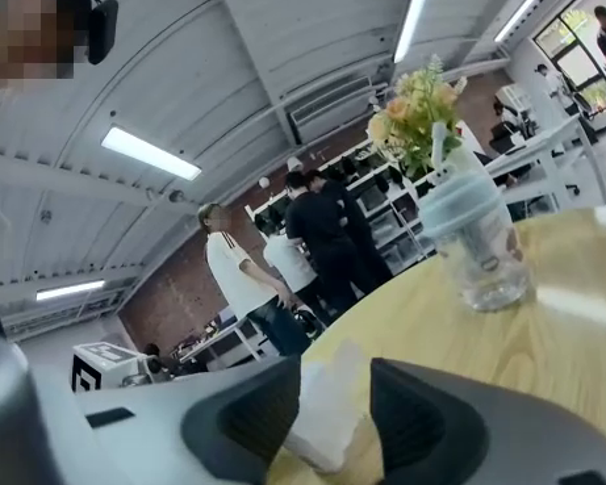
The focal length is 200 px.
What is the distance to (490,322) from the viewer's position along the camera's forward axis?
0.144 meters

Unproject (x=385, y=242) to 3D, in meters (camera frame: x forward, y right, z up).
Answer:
(2.393, 1.063, 0.011)

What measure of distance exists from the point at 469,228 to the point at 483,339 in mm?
118

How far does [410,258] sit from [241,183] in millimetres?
2962

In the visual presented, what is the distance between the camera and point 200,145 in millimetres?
2386

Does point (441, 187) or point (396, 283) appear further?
point (396, 283)

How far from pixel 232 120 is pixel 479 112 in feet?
14.753

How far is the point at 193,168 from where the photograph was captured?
2158mm

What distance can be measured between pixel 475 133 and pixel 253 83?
12.777 feet

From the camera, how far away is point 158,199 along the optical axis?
2.459 meters

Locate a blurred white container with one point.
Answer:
[320, 423]

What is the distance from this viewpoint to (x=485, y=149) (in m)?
2.643

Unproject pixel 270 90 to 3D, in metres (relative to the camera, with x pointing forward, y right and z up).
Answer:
(1.941, -0.409, 1.686)

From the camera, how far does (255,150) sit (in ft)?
10.309

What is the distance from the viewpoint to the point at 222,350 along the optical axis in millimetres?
3270

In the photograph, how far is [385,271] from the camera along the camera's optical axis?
77.90 inches

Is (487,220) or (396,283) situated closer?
(487,220)

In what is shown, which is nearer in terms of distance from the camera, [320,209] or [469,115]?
[320,209]
